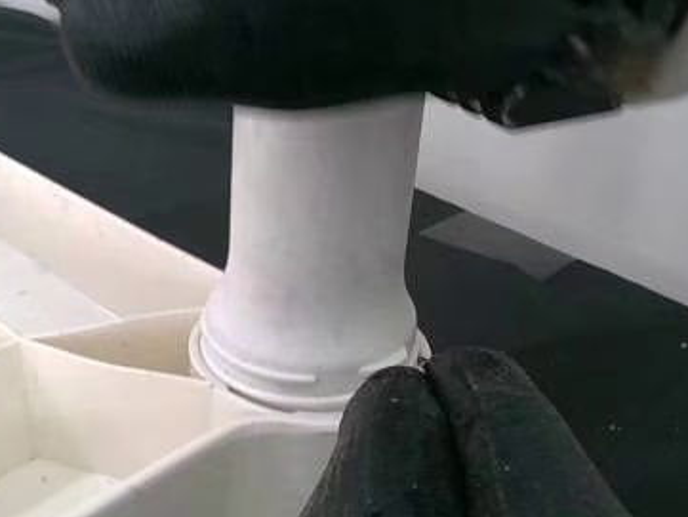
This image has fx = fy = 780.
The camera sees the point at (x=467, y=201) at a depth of 0.442 meters.
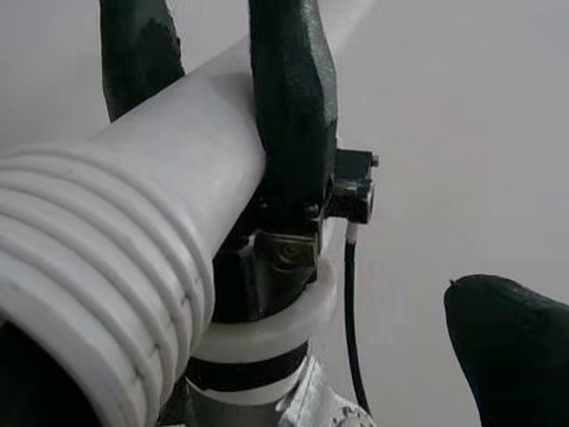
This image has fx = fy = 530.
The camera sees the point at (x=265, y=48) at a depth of 0.103 meters.
